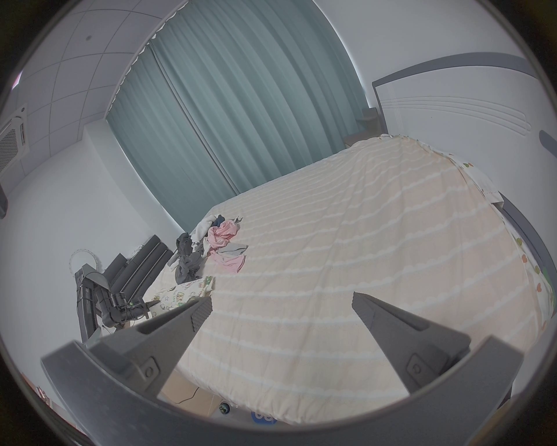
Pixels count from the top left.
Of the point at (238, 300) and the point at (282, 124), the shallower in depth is the point at (238, 300).
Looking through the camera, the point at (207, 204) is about 6.9ft away.
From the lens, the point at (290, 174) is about 4.2ft away.
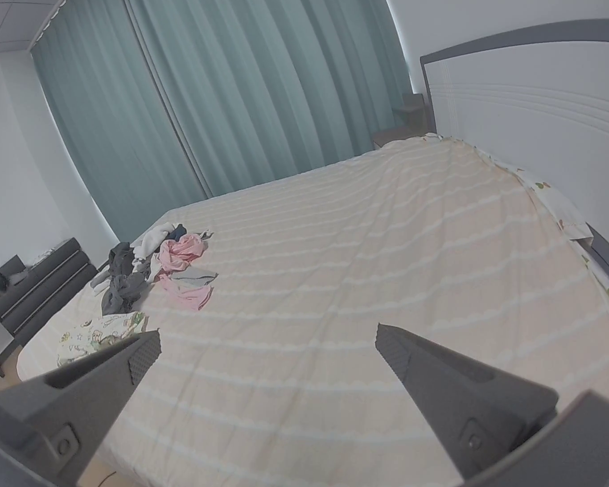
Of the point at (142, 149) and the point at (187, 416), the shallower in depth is the point at (187, 416).
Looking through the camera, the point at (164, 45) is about 3.7ft away.
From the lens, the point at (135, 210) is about 6.6ft away.
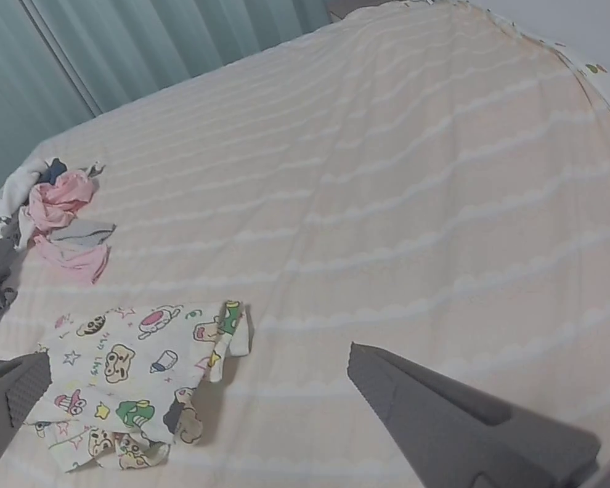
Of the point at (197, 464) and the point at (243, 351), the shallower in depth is the point at (197, 464).
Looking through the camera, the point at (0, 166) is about 5.1ft away.
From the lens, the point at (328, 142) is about 2.0ft away.
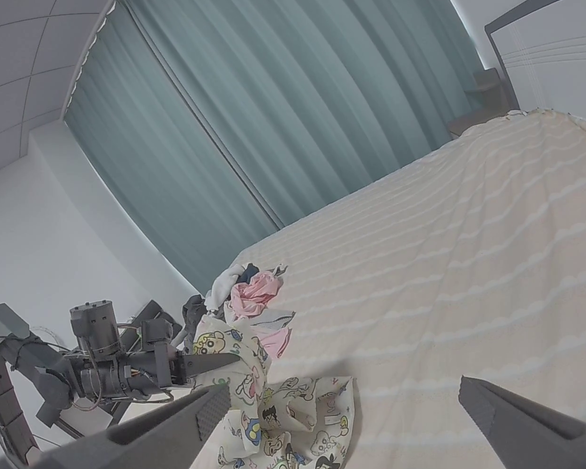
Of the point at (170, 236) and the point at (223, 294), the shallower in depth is the point at (223, 294).
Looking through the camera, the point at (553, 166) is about 1.0ft away.
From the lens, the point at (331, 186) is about 5.5ft away.
